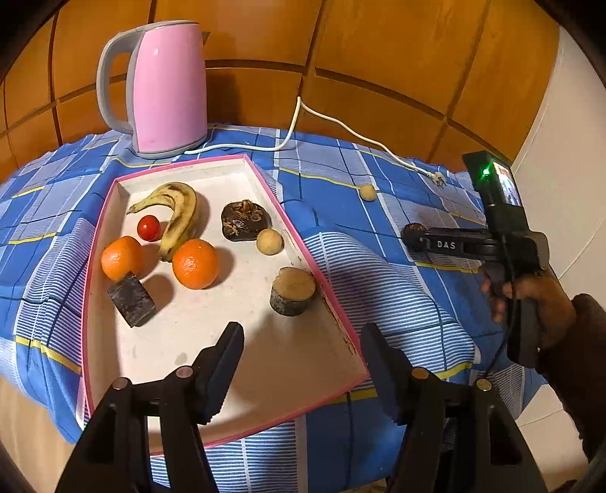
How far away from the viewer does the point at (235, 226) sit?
206 millimetres.
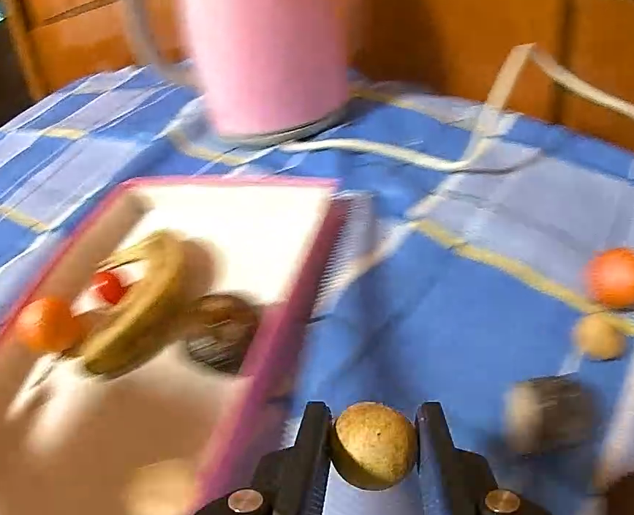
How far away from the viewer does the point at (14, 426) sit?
218 millimetres.
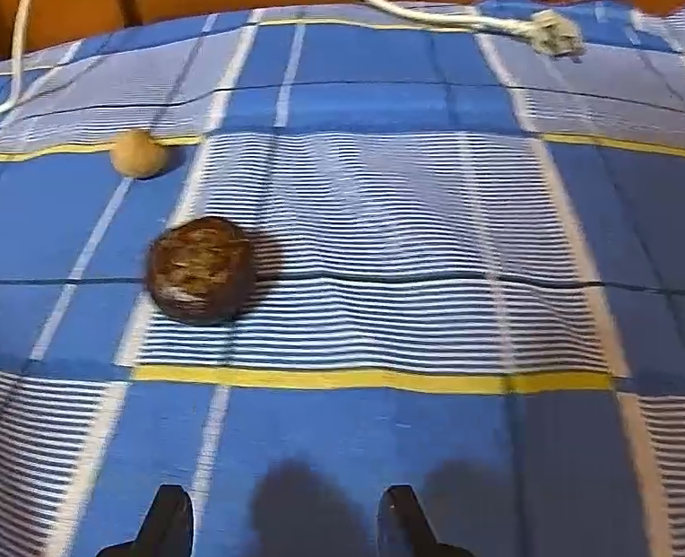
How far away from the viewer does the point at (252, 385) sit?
173 millimetres.
